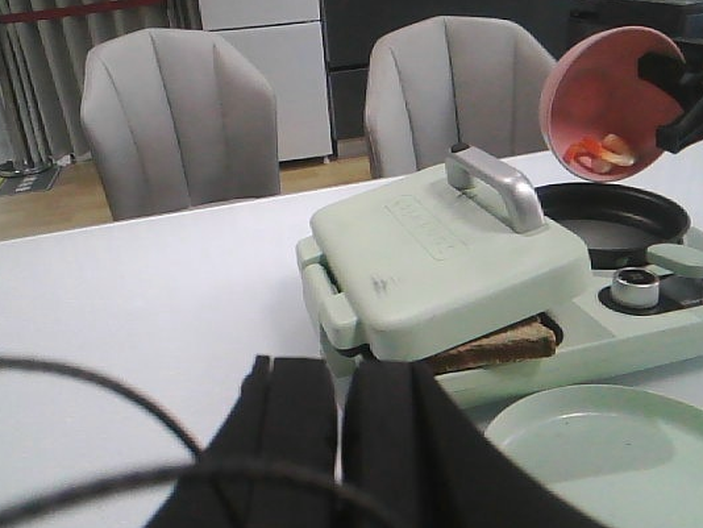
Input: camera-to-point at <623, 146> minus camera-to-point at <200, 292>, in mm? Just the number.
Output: -116
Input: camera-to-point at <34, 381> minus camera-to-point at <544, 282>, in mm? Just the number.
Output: 145
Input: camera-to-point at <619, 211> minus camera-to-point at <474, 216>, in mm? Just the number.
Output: 145
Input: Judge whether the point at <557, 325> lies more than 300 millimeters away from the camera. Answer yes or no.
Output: yes
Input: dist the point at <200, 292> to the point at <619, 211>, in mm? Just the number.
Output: 448
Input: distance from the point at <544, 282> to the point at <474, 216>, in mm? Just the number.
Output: 104
